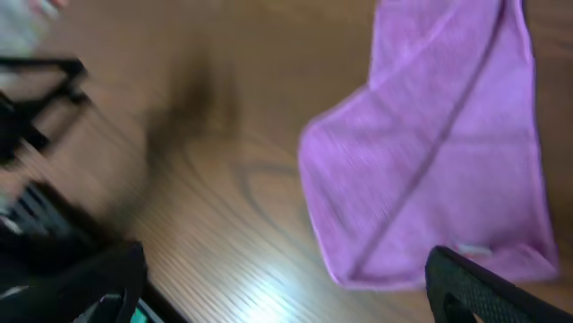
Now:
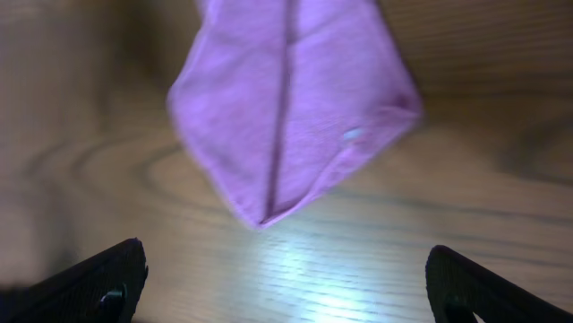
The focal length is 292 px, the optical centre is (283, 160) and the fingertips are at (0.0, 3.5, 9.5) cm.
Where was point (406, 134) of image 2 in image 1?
[535, 281]
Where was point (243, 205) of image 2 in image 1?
[332, 257]
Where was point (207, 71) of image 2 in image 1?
[353, 124]
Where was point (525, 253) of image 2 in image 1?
out of view
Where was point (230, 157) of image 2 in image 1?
[339, 207]
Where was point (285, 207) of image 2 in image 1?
[367, 278]
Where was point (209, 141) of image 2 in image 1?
[326, 183]
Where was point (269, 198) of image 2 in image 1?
[358, 263]
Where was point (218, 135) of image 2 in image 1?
[336, 181]
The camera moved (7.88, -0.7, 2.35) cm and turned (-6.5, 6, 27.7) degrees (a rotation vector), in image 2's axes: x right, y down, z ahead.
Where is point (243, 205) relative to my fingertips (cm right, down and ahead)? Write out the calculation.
Same point in image 1: (332, 257)
Lens distortion: small
With the camera's turn undone = (332, 257) rotated by (6.5, -6, -27.7) degrees = (331, 196)
Shift in x = 331 - 243 = 88 px
Pixels from centre = 331 - 283 = 48 px
Depth = (focal length * move right - pixels from centre * move ahead) / shift = (292 * 7.88 - 48 * 2.35) / 88 = (2300.96 - 112.8) / 88 = 2188.16 / 88 = 24.9 cm
Right of the camera = (x - centre x) * depth / focal length = (243 - 283) * 24.9 / 292 = -3.4 cm
Down from the camera = (y - centre y) * depth / focal length = (205 - 160) * 24.9 / 292 = 3.8 cm
Offset = (right, down, depth) - fingertips = (-3.4, 3.8, 24.9) - (0.0, 3.5, 9.5) = (-3.4, 0.3, 15.4) cm
Would closing now pinch that exact spot? no
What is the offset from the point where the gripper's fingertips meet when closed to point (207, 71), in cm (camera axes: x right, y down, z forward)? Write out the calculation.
Same point in image 1: (353, 124)
Lens distortion: small
With the camera's turn undone = (353, 124) rotated by (6.5, -6, -27.7) degrees = (291, 70)
Shift in x = 291 - 207 = 84 px
Pixels from centre = 291 - 283 = 8 px
Depth = (focal length * move right - pixels from centre * move ahead) / shift = (292 * 7.88 - 8 * 2.35) / 84 = (2300.96 - 18.8) / 84 = 2282.16 / 84 = 27.2 cm
Right of the camera: about -7.2 cm
Down from the camera: about -8.3 cm
Offset = (right, down, depth) - fingertips = (-7.2, -8.3, 27.2) - (0.0, 3.5, 9.5) = (-7.2, -11.8, 17.7) cm
Would closing now pinch that exact spot? no
